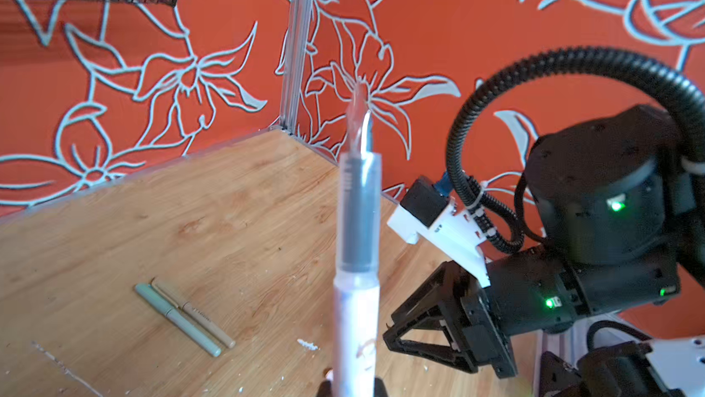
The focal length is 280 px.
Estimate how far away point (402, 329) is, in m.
0.257
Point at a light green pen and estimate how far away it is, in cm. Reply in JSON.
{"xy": [161, 305], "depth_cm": 35.2}
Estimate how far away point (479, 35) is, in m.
0.501
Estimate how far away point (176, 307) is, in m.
0.355
